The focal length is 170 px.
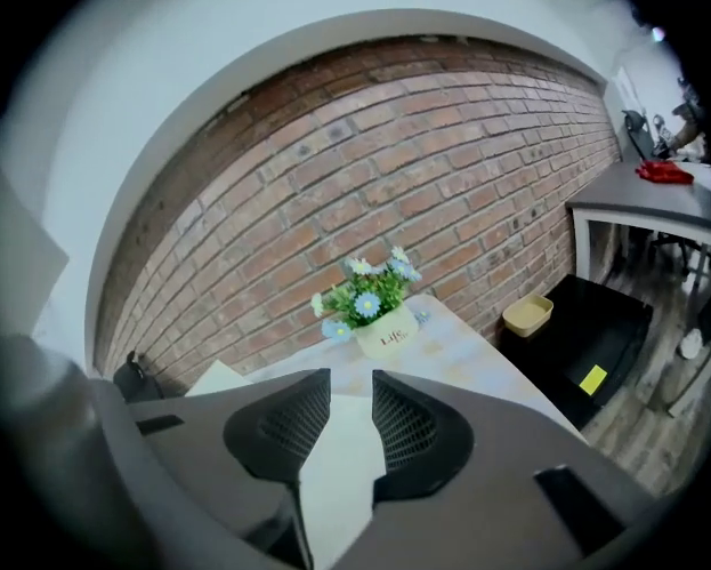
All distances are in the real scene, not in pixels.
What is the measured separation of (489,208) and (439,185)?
167 mm

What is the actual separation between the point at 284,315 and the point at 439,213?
487 mm

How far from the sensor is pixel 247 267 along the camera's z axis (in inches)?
16.06

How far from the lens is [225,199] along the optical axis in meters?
0.354

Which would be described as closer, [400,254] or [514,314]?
[400,254]

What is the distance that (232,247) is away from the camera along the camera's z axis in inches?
15.36

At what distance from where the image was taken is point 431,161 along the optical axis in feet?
1.159

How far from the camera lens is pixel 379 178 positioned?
1.194 ft

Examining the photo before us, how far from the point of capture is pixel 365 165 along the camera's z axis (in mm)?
353

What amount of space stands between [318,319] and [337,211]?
278 mm

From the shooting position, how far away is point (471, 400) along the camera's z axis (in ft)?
0.207

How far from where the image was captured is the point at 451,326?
0.293m

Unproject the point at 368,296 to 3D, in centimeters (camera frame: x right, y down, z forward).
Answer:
(1.9, 1.7, 25.4)

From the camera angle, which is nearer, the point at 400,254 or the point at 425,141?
the point at 400,254

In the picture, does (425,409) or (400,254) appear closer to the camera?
(425,409)

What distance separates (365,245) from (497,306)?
1.561ft

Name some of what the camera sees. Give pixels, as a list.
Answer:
- folder [336,482]
- flower pot [377,318]

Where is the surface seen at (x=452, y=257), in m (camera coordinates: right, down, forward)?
(0.259, -0.073, 0.424)
